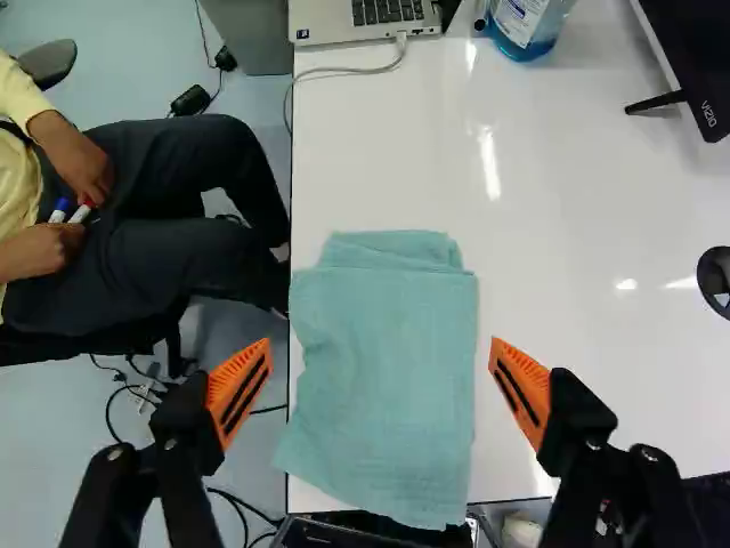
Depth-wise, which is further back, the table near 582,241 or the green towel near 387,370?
The table is the more distant one.
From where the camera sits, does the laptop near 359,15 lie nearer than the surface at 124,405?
Yes.
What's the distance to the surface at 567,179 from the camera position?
Estimated at 332 millimeters.
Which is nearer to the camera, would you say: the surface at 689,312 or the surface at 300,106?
Pretty sure it's the surface at 689,312.
